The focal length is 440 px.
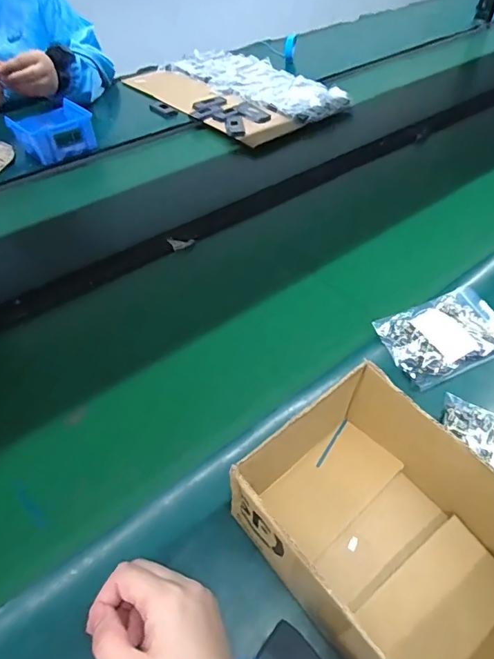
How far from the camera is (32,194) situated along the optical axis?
0.834m

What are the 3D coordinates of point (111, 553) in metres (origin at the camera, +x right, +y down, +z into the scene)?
(-0.105, 0.175, 0.357)

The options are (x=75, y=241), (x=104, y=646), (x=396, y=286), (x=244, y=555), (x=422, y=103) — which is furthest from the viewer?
(x=422, y=103)

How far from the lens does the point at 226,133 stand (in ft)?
2.894

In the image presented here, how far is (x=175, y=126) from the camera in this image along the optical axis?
0.914 metres

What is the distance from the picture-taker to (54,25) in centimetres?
102.1

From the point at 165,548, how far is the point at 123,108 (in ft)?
3.423

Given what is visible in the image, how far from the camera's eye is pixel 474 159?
91.3cm

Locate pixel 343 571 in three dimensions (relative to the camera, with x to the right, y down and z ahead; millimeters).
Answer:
(78, 193, 359)

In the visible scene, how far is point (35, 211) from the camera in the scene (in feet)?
2.731

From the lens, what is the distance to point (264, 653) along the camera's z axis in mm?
283

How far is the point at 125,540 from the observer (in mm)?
362

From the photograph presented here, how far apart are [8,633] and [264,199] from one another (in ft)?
2.010

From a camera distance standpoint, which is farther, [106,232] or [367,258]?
[106,232]

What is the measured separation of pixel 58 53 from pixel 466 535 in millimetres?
1043

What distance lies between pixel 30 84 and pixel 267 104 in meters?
0.478

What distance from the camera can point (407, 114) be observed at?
105.8cm

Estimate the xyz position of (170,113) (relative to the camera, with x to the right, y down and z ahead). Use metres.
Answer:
(-0.169, -0.478, 0.962)

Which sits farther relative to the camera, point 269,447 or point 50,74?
point 50,74

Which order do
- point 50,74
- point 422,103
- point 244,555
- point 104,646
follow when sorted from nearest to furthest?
point 104,646 < point 244,555 < point 50,74 < point 422,103

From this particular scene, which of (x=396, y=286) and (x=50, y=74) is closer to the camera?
(x=396, y=286)

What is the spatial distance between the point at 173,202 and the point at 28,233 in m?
0.279

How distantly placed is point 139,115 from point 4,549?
3.012 ft
